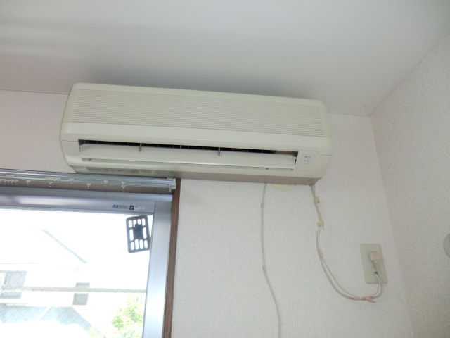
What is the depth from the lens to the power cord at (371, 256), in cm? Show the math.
Edges: (311, 185), (374, 303)
Actual span parallel to the image plane ≈ 41.8 cm
Span in the image = sqrt((374 - 311)^2 + (303 - 185)^2) = 134 px
Focal length ≈ 310 px
Distance = focal length * actual span / span in the image = 310 * 41.8 / 134 = 96.7 cm
